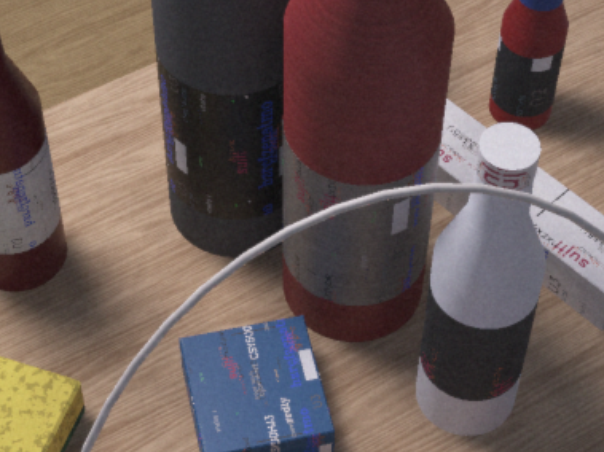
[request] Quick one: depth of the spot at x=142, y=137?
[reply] Around 105.5 centimetres.
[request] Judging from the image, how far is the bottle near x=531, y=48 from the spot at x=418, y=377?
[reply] It comes to 23.1 centimetres.
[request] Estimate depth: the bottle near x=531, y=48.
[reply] About 99.7 centimetres from the camera.
